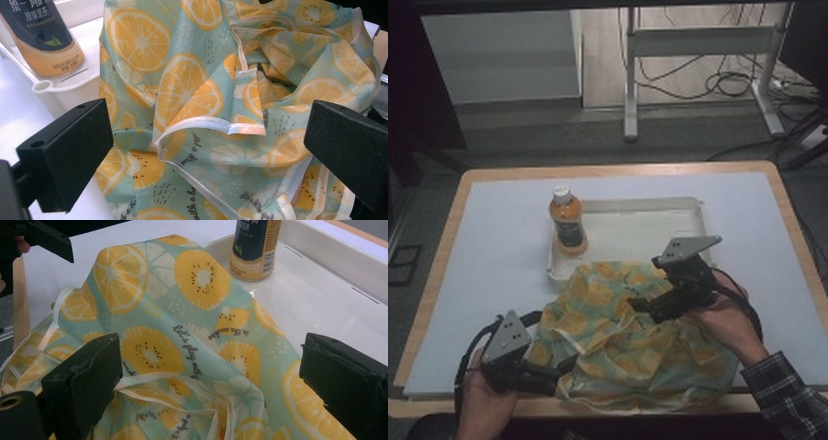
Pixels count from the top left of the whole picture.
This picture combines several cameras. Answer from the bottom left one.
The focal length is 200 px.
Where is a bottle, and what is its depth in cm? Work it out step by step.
Location: (253, 248)
Edge pixels: (232, 244), (274, 252)
Span in the image = √((274 - 232)² + (252 - 244)²) = 43 px
Physical span ≈ 5.2 cm
Depth = focal length · physical span / span in the image = 200 · 5.2 / 43 = 24.2 cm
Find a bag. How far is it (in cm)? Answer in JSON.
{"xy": [183, 339], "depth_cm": 11.4}
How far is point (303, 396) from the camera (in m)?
0.108
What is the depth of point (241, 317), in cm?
15.2
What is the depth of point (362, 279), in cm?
24.9
